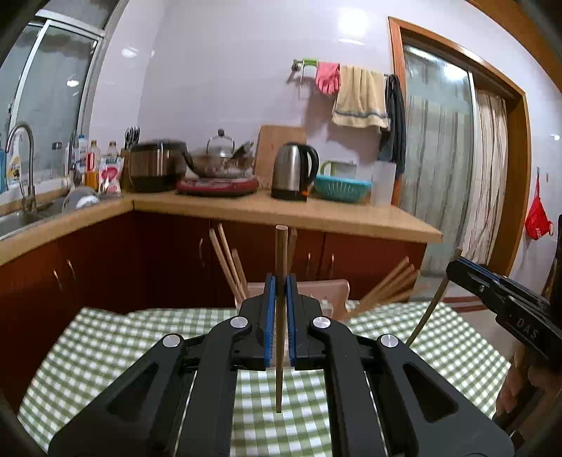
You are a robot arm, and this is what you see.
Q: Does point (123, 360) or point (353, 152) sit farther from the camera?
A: point (353, 152)
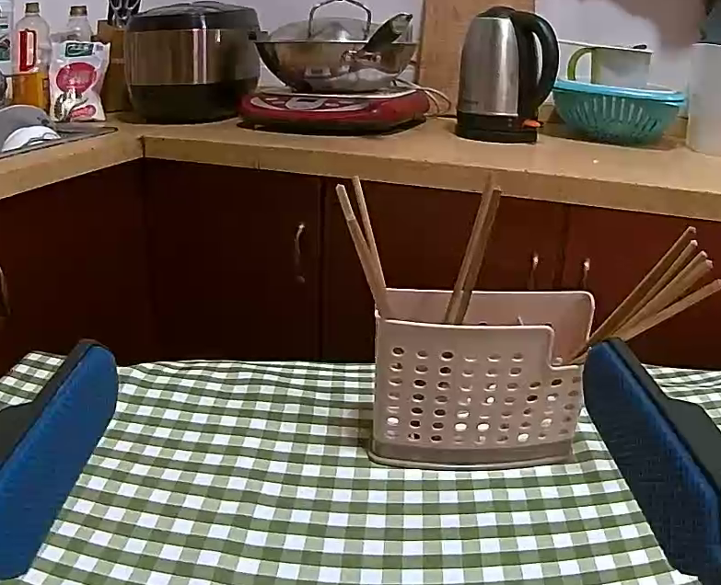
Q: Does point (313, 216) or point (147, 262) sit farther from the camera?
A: point (147, 262)
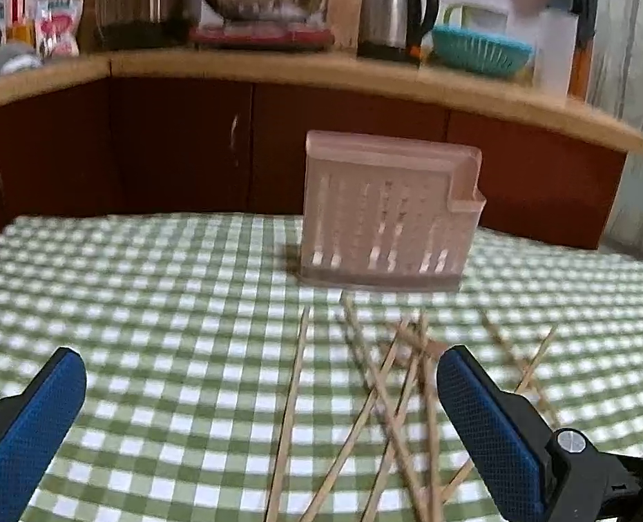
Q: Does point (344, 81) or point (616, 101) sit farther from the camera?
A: point (616, 101)
